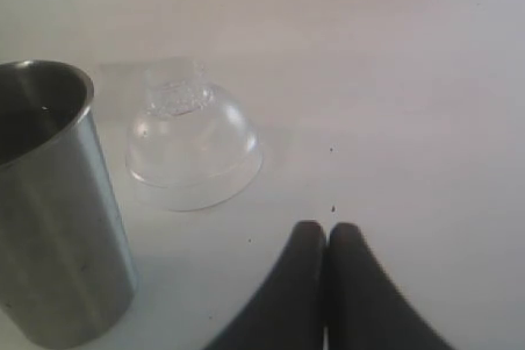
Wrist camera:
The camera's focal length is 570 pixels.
Query: how far do I still have to push forward to be even with the tumbler near (30, 200)
I need it in mm. Answer in JSON.
Result: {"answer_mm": 105}
Query: Would the gripper have to move left or right to meet the tumbler near (30, 200)? Answer in JSON.
Result: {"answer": "left"}
